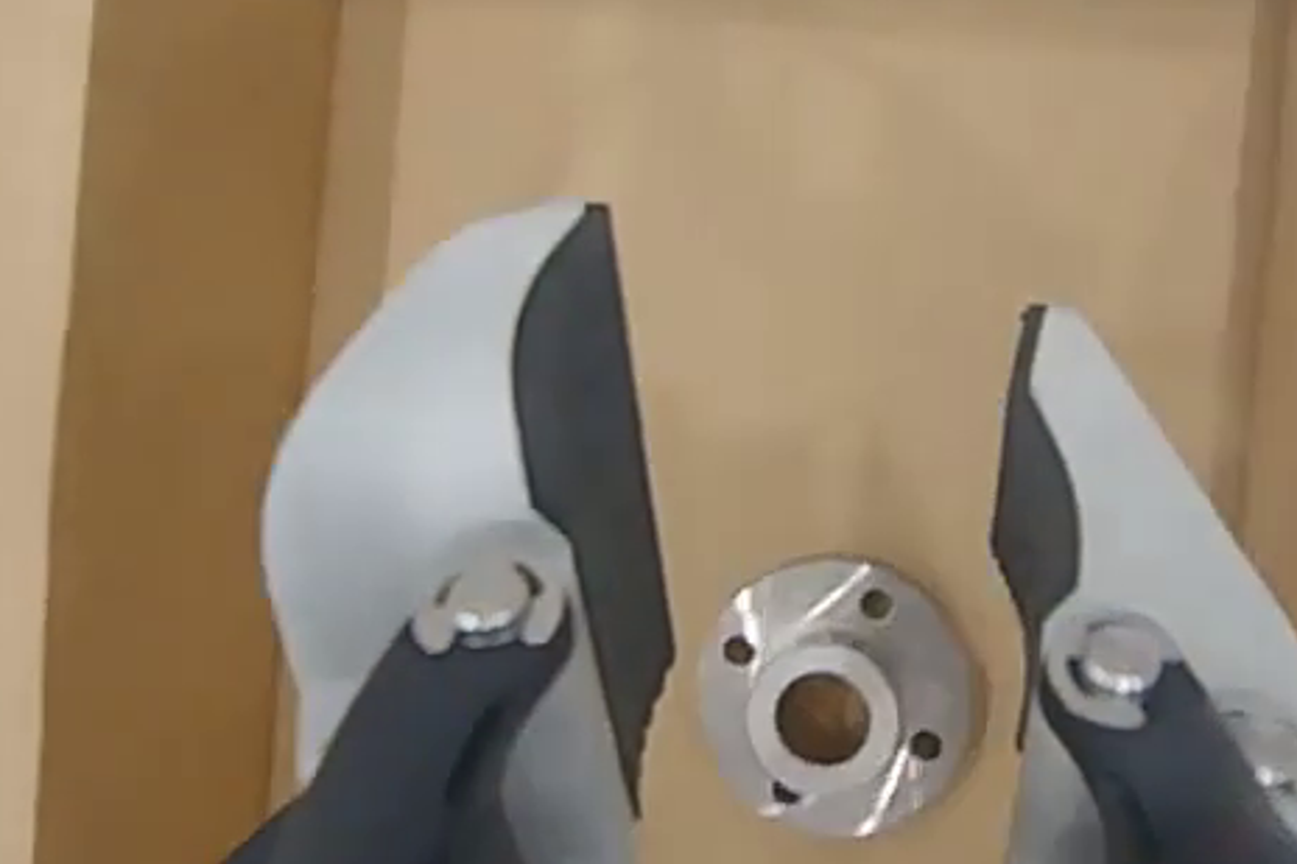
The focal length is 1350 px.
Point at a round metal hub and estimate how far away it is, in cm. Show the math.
Position in the image: (831, 664)
Edges: (838, 560), (838, 837)
Span in the image = 837 - 560 = 277 px
Actual span: about 5.6 cm
Depth = focal length * actual span / span in the image = 1350 * 5.6 / 277 = 27.3 cm
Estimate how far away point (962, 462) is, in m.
0.268
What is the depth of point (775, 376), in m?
0.273
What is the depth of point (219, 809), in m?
0.266
